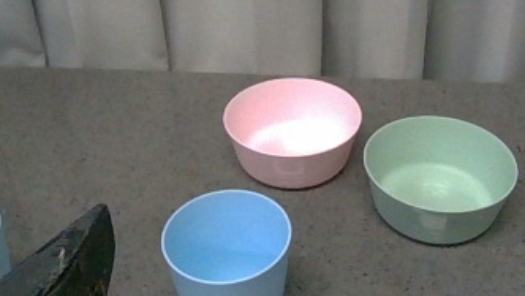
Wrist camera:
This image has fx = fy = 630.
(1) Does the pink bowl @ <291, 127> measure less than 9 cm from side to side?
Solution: Nope
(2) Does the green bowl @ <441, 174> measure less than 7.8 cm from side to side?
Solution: Nope
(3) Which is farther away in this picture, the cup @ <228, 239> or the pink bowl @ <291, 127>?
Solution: The pink bowl
